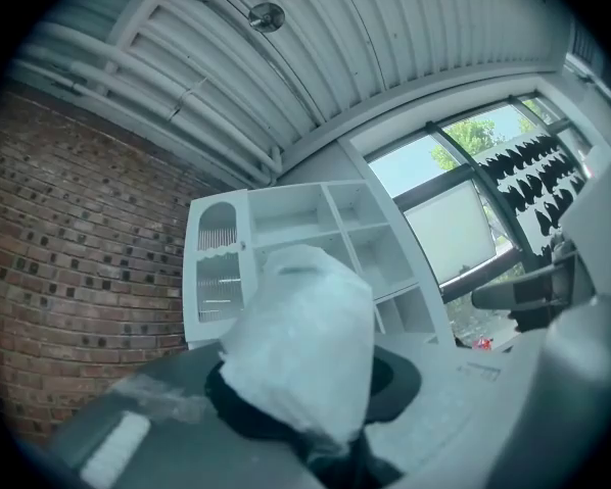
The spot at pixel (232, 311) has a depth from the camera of 18.6 inches.
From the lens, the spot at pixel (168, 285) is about 23.6 inches away.
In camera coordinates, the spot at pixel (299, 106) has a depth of 45.0 inches.
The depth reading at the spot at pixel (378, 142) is 51.7 inches.
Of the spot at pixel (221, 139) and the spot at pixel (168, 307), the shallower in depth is the spot at pixel (168, 307).
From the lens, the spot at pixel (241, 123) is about 44.8 inches away.
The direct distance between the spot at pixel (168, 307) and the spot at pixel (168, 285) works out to 4.4 inches.
